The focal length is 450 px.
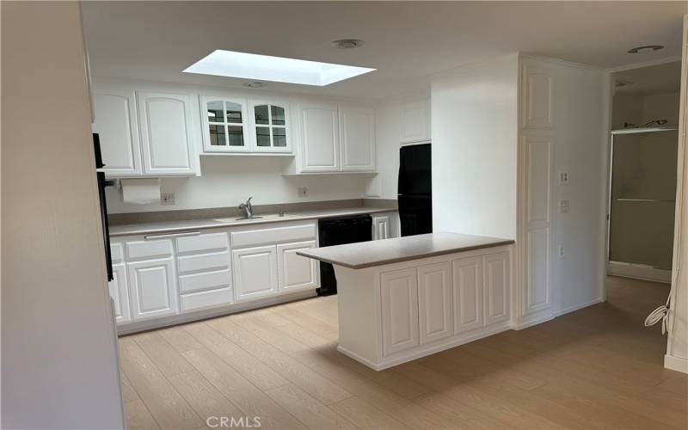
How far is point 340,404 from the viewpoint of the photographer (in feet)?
8.39

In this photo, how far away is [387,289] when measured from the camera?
116 inches

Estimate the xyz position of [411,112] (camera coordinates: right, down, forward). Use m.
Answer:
(0.74, -1.13, 4.96)

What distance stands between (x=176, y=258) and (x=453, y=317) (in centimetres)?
243

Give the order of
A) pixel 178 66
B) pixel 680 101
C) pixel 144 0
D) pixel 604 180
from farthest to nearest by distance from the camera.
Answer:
pixel 604 180, pixel 178 66, pixel 680 101, pixel 144 0

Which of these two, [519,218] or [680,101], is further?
[519,218]

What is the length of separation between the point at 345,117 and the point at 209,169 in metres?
1.66

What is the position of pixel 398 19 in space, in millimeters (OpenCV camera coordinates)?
(304, -1090, 2508)

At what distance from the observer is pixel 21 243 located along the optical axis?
1.54m

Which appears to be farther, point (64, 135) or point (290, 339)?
point (290, 339)

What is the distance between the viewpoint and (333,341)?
3527mm

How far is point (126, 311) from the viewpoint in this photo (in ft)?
12.4

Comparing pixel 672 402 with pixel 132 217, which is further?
pixel 132 217

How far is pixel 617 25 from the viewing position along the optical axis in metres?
2.78

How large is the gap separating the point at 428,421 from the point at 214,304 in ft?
8.19

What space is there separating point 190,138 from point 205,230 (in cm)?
91

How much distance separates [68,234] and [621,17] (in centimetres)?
305

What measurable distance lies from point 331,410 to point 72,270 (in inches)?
60.6

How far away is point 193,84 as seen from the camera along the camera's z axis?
4.26 metres

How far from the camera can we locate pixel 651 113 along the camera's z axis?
5.73 meters

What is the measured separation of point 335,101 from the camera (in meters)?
5.20

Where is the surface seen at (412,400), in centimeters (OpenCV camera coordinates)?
(39, 106, 258)

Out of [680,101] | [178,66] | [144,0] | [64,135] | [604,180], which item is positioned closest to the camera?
[64,135]
